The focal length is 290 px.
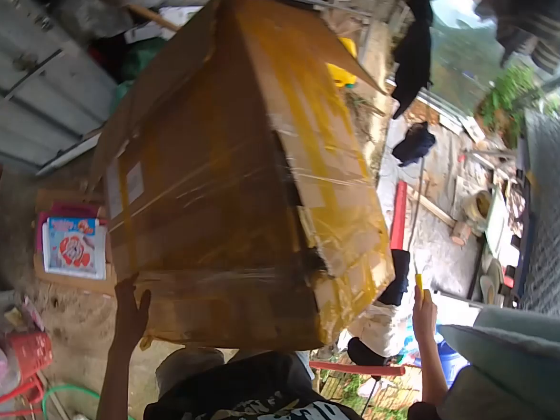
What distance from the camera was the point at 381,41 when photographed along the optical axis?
5.379 ft

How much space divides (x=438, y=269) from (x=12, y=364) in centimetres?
244.7

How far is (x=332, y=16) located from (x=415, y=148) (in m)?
1.142

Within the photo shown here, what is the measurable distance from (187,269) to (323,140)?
1.049 feet

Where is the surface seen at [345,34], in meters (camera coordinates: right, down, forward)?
(0.399, -1.021, 1.446)

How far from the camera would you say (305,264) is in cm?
33.9

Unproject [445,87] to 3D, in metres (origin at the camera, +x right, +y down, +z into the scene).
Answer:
(1.455, -1.100, 2.101)

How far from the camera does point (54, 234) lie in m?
1.221

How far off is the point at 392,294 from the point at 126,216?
0.738m

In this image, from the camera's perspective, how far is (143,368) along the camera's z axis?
4.160ft

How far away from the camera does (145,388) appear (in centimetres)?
126.1

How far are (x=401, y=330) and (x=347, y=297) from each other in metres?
0.577

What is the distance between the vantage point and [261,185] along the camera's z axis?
37.5 cm

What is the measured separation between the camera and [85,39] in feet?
3.048

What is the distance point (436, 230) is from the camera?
1.681 meters

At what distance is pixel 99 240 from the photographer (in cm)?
123.1

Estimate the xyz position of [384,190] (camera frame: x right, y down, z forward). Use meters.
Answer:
(0.630, -0.125, 1.682)
